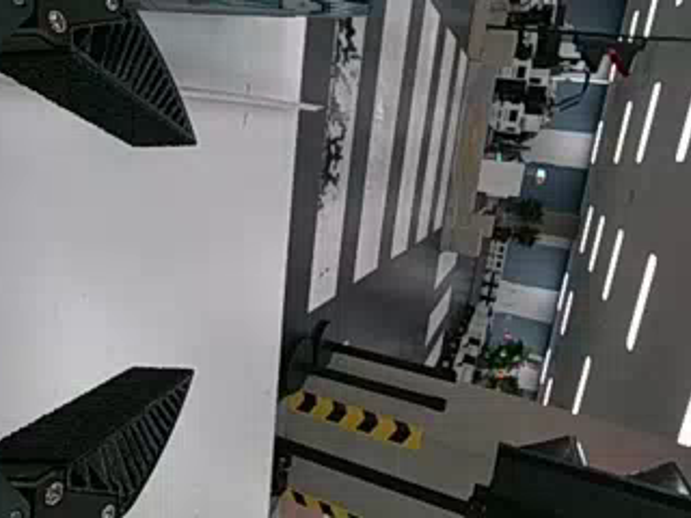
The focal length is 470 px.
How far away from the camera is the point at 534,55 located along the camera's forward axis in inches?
331.31

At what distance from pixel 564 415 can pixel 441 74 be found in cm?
340.9

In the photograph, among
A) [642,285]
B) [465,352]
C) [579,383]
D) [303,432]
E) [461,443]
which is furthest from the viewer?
[465,352]

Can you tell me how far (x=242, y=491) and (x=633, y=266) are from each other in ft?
23.732

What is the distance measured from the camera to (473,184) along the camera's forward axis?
7562 millimetres

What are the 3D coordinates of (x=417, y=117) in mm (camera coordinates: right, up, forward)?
(659, 1285, 4223)

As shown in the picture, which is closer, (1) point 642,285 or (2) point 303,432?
(2) point 303,432

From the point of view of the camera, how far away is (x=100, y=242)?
43.3cm

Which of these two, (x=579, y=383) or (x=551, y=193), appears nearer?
(x=579, y=383)

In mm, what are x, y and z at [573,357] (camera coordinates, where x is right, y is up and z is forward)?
(4752, -2051, 9619)

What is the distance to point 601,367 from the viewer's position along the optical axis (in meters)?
7.212

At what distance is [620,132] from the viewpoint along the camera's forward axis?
9621 millimetres

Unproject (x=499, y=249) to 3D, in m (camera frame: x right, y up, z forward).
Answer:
(4.507, 0.285, 13.543)

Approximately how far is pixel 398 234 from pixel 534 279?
10155 millimetres

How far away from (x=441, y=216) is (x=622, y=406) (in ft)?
10.710

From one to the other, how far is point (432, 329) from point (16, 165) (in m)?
7.639

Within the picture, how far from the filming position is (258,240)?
683mm

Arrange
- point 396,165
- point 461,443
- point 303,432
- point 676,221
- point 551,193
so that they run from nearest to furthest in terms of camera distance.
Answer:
point 461,443 → point 303,432 → point 396,165 → point 676,221 → point 551,193

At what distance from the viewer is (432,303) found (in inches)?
283.43

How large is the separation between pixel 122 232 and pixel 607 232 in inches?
395.80

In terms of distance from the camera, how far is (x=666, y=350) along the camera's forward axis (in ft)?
15.224

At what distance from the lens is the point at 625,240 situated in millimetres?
7397

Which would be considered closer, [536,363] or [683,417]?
[683,417]
